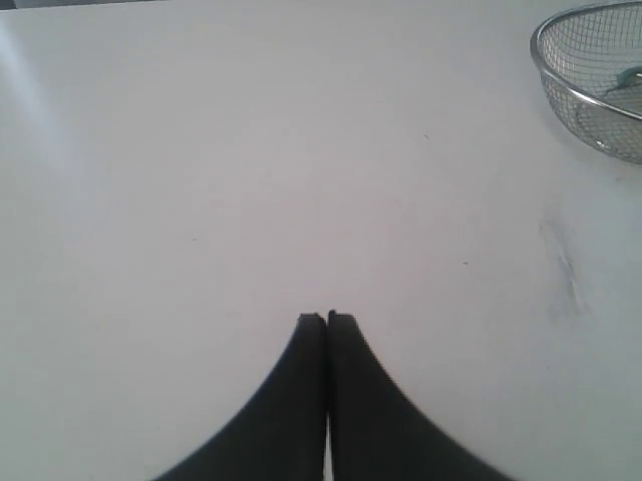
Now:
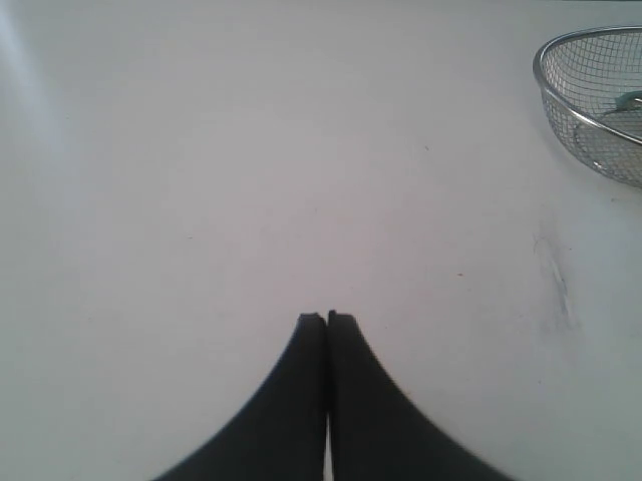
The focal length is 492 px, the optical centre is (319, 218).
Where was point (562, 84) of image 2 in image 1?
[561, 64]
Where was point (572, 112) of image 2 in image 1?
[571, 92]
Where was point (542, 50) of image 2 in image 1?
[538, 30]
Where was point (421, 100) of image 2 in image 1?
[418, 88]
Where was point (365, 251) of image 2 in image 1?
[366, 245]
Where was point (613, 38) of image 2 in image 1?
[611, 13]
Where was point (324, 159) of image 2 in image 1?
[321, 154]
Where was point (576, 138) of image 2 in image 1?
[578, 118]
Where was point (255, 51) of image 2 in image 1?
[247, 48]
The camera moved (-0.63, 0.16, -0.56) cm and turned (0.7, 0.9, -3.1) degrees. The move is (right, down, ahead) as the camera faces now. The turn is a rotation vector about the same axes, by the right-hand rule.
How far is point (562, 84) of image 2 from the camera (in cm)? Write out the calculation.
Same point in image 1: (561, 64)
Lens distortion: small
Corrected for the turn = (561, 64) rotated by (-0.7, -0.9, 3.1) degrees = (558, 85)
Disparity in x = 558 - 562 = -4 px, too small to triangulate
Depth ≈ 43.0 cm
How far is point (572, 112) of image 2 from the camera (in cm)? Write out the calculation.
Same point in image 1: (571, 92)
Lens distortion: small
Corrected for the turn = (571, 92) rotated by (-0.7, -0.9, 3.1) degrees = (567, 113)
Disparity in x = 567 - 572 = -5 px, too small to triangulate
Depth ≈ 33.5 cm
